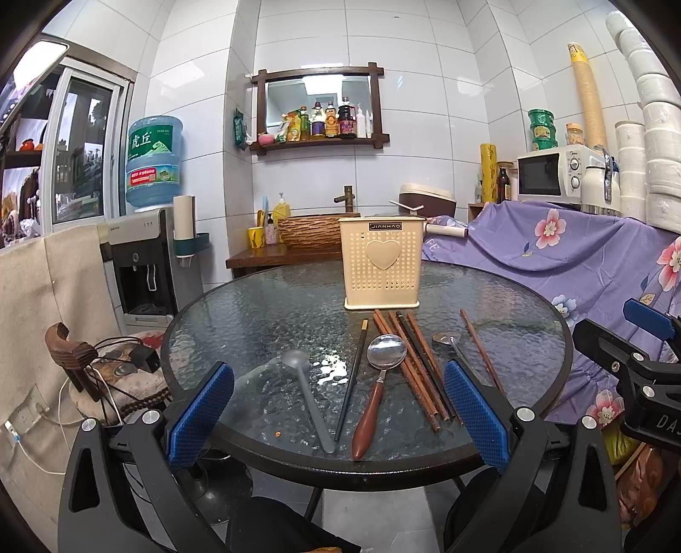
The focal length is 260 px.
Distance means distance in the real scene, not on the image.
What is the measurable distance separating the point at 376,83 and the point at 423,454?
1.649m

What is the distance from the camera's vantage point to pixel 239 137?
3.373 ft

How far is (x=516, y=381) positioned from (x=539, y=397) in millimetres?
38

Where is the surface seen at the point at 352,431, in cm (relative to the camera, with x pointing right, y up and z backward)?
(1.0, -12.2, -19.5)

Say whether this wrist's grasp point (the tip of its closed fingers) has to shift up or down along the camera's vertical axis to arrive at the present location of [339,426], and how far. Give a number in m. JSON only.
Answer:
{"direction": "down", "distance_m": 0.085}

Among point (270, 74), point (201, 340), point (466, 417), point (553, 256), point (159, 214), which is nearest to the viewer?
point (466, 417)

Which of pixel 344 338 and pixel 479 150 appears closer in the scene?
pixel 344 338

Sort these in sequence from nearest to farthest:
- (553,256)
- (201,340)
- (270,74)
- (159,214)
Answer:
(201,340), (553,256), (159,214), (270,74)

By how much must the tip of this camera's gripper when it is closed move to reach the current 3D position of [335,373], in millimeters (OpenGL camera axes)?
(-6, -63, -152)

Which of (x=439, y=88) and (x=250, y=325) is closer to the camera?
(x=250, y=325)

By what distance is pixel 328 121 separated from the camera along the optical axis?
1201 millimetres

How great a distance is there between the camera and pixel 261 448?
17.4 centimetres

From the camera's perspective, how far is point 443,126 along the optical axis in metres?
1.275

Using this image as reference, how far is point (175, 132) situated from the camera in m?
0.787

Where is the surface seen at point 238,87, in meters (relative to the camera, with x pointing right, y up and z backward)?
(-0.527, 1.023, -0.984)

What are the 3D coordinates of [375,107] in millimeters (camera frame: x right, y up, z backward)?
(197, 1009, -1223)

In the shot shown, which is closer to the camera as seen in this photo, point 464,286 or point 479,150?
point 464,286

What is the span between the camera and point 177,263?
0.885 metres

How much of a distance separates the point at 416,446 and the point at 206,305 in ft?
1.586

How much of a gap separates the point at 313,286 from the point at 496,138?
4.908ft

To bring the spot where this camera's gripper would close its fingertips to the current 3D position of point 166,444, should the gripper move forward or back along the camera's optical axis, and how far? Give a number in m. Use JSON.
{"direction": "back", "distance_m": 0.073}

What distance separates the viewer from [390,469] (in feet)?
0.499

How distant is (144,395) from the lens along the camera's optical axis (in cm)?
35.8

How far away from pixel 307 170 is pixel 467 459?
1.459 m

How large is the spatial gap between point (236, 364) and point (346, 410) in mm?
158

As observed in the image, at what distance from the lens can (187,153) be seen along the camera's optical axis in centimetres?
93.2

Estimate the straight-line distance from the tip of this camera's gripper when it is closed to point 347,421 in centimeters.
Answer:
11.5
